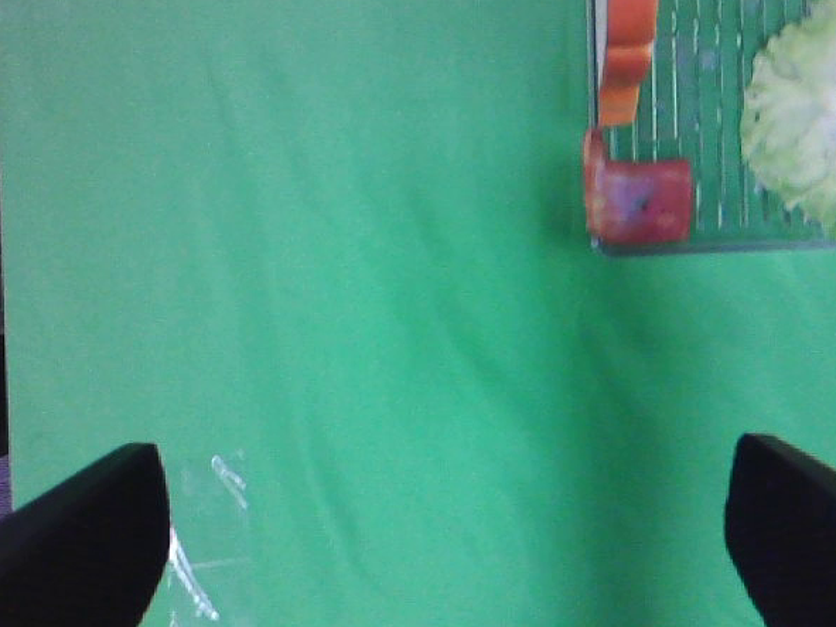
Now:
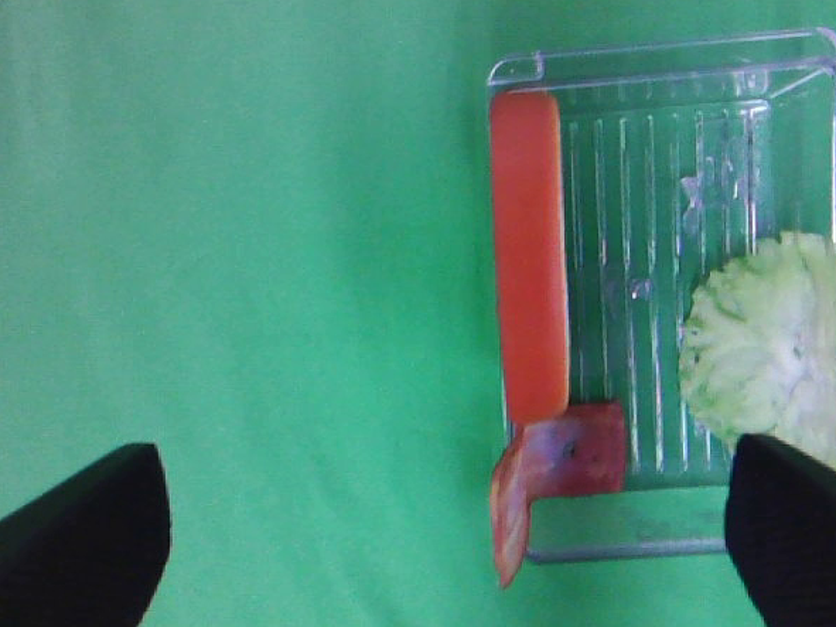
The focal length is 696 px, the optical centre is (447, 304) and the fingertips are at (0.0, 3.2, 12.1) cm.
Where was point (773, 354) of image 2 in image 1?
[824, 105]
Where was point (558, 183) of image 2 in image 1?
out of view
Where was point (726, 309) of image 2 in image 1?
[783, 72]
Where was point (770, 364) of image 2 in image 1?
[821, 116]
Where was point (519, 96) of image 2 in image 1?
out of view
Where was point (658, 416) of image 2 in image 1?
[721, 177]
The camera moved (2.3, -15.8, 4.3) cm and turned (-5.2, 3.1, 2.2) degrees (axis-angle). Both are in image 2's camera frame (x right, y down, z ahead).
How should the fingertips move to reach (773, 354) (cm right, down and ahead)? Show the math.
In image 1: (824, 105)
Lens distortion: small
Corrected for the turn = (824, 105) rotated by (5.2, -3.1, -2.2) degrees = (778, 27)
Disparity in y = 27 - 354 = -327 px
Pixels from centre = 27 - 304 = -277 px
Depth = (focal length × move down - pixels from centre × move ahead) / disparity = (696 × (-15.8) - (-277) × 4.3) / (-327) = (-10996.8 - (-1191.1)) / (-327) = -9805.7 / (-327) = 30.0 cm
Right of the camera ≈ 13.9 cm
Down from the camera ≈ 2.1 cm
From the fingertips = (right, down, depth) - fingertips = (13.9, 2.1, 30.0) - (0.0, 3.2, 12.1) = (13.9, -1.1, 17.9) cm
Would closing now pinch that exact spot? no
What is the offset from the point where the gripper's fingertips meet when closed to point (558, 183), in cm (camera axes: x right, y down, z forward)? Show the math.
In image 1: out of view, so can't triangulate
Depth ≈ 17.7 cm
Right of the camera = (x - centre x) × depth / focal length = (558 - 447) × 17.7 / 696 = 2.8 cm
Down from the camera = (y - centre y) × depth / focal length = (183 - 304) × 17.7 / 696 = -3.1 cm
From the fingertips = (right, down, depth) - fingertips = (2.8, -3.1, 17.7) - (0.0, 3.2, 12.1) = (2.8, -6.3, 5.6) cm
Would closing now pinch that exact spot? no
